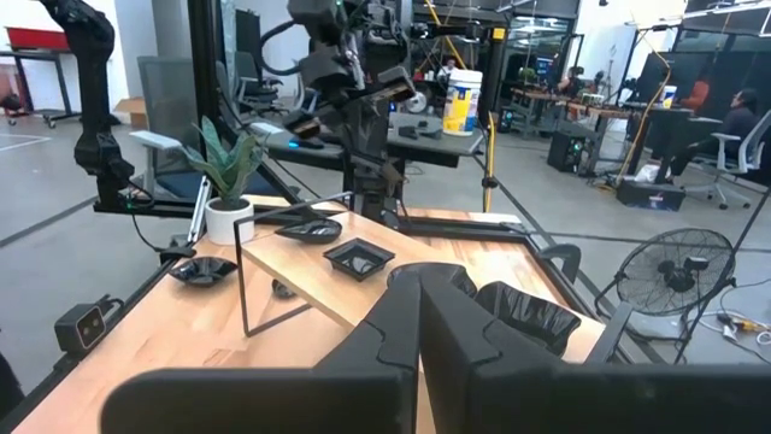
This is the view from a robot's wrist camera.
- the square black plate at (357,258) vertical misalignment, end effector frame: down 147 millimeters
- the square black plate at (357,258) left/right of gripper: left
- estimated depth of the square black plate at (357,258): 456 millimeters
